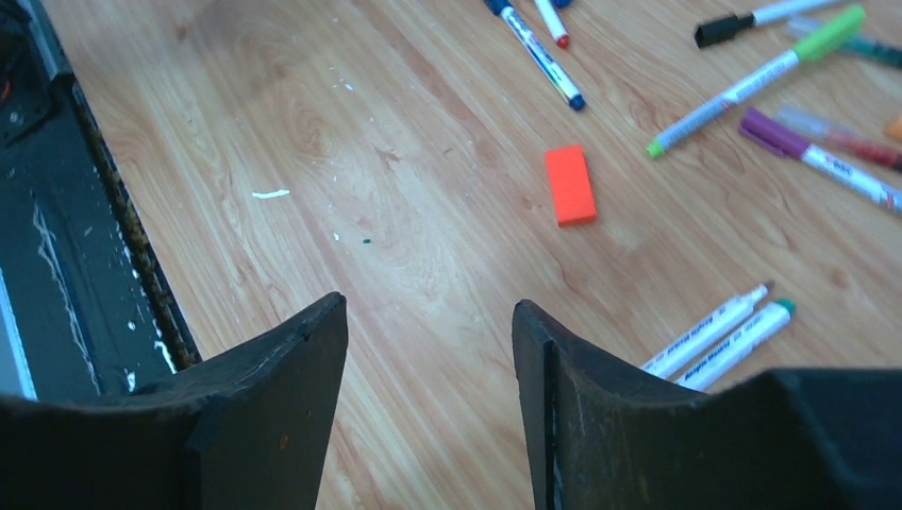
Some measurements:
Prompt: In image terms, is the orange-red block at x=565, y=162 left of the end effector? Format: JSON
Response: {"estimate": false}

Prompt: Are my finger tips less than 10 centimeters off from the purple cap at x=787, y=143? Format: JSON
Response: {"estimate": false}

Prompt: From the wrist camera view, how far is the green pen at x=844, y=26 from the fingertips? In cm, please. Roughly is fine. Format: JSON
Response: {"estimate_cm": 31}

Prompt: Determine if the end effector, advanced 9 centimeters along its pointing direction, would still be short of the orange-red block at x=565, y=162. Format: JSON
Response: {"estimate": true}

